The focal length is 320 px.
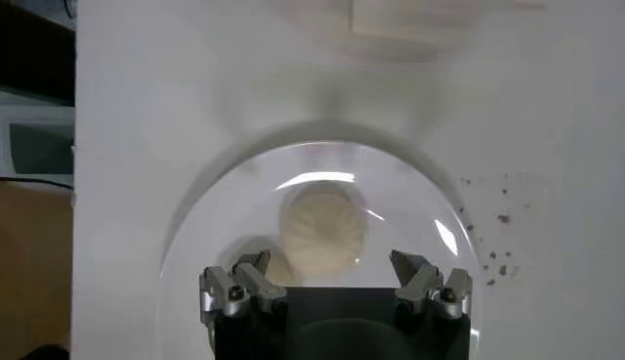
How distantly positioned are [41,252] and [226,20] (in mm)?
1038

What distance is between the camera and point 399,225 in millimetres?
334

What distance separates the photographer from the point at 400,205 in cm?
33.1

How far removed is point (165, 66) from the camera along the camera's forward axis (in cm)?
31.9

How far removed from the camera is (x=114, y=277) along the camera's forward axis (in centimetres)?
31.2

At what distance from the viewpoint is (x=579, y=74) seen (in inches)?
14.21

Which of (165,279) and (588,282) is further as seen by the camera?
(588,282)

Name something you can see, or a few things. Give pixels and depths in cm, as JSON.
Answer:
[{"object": "baozi", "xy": [322, 232], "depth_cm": 32.8}]

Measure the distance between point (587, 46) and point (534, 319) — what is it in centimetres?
31.0

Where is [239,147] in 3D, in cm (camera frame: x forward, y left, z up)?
(32.5, 7.7, 3.7)

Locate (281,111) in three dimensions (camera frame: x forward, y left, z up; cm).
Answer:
(32.9, 3.5, 7.4)

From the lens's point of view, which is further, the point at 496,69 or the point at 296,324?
the point at 496,69

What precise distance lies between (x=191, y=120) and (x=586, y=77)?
0.433m

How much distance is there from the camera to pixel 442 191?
0.344m

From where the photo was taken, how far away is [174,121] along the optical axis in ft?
1.046

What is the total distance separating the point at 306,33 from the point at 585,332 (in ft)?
1.458

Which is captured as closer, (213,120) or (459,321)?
(459,321)

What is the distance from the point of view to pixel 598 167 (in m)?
0.361
